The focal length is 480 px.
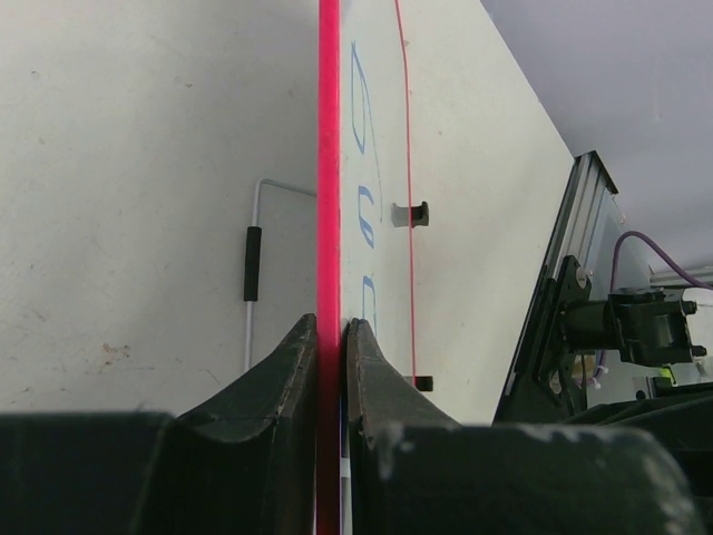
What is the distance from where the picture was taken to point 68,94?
281 mm

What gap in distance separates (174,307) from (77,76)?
0.492 feet

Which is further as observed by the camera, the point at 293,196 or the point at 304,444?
the point at 293,196

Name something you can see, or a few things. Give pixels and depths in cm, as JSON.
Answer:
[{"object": "whiteboard", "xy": [329, 167], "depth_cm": 13.1}]

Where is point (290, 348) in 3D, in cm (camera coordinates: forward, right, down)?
(11.2, -1.5, 1.9)

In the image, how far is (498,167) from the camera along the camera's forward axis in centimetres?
57.9

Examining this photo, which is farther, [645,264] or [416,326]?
[645,264]

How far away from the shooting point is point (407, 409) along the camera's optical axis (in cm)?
7.8

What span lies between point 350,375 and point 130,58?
0.299 m

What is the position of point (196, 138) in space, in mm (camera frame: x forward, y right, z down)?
(330, -110, -88)

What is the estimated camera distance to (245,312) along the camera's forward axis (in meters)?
0.337

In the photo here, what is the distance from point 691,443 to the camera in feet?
0.612

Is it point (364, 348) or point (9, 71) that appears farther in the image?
point (9, 71)

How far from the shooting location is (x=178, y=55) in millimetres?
330

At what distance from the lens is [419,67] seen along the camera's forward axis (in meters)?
0.504

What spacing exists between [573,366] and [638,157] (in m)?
0.355

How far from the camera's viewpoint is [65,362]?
0.857 ft

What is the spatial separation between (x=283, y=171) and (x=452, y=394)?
267 millimetres
